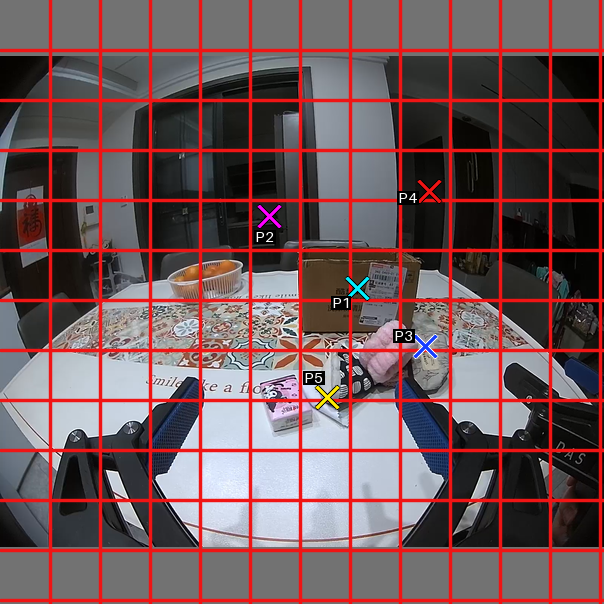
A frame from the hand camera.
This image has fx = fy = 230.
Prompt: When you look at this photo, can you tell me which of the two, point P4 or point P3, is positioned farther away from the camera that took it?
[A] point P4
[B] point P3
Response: [A] point P4

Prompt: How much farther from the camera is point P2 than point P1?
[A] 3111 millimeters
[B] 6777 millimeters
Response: [A] 3111 millimeters

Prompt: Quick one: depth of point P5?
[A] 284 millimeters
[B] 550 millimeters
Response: [A] 284 millimeters

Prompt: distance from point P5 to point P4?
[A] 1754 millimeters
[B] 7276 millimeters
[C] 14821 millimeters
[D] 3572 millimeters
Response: [D] 3572 millimeters

